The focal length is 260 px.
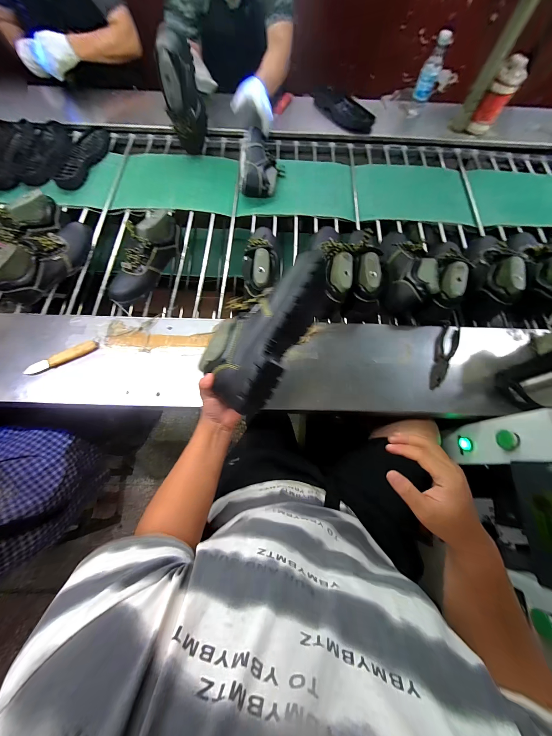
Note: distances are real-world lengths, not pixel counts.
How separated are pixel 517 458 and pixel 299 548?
512 millimetres

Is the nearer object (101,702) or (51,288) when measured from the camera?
(101,702)

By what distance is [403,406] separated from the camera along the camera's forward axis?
66.4cm

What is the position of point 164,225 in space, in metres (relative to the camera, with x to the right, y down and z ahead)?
(-0.316, -0.404, 0.735)

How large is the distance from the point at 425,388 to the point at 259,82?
3.864 feet

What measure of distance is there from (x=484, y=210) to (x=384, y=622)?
5.280 feet

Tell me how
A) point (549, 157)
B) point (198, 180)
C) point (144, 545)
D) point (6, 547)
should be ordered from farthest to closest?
point (549, 157), point (198, 180), point (6, 547), point (144, 545)

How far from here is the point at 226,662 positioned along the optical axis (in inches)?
6.55

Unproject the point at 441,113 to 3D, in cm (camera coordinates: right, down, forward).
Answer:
(70.8, -109.2, 111.1)

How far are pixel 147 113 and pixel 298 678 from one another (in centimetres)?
205.4

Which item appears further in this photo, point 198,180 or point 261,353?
point 198,180

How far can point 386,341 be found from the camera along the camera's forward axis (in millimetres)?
690

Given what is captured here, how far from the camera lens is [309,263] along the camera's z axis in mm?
395

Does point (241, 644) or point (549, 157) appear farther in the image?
point (549, 157)

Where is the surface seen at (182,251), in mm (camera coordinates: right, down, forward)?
(-305, -380, 849)

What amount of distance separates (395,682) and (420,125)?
1.727m

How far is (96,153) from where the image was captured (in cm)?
100.5

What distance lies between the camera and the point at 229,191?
0.945m

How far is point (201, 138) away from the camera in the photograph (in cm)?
102.3

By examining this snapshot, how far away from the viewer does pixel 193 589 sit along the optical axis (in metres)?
0.205

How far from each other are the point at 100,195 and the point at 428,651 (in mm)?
1354

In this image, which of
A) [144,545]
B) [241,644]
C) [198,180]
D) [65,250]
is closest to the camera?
[241,644]

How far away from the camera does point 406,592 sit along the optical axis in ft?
0.904
